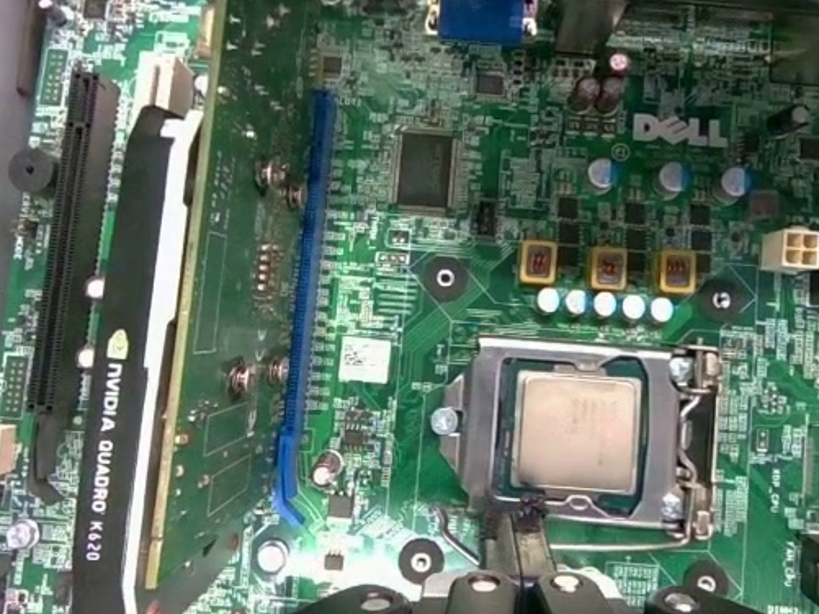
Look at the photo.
What width must the gripper clear to close on the cpu at 579,428?
Answer:
Approx. 3.2 centimeters.
Quick one: the green motherboard at 484,113 or the graphics card at 141,356, which is farther out from the camera?
Answer:
The green motherboard.
